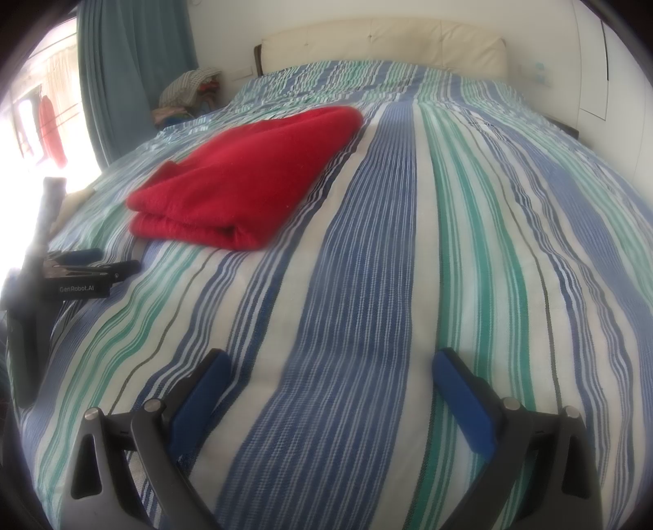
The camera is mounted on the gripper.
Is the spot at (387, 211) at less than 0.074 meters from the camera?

no

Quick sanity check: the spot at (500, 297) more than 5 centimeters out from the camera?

yes

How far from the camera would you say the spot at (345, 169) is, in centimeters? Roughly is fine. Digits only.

20

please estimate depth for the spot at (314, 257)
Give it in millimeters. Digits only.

133

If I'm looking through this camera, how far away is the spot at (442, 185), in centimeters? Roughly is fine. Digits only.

17

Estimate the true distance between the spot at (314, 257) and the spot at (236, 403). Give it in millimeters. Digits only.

82

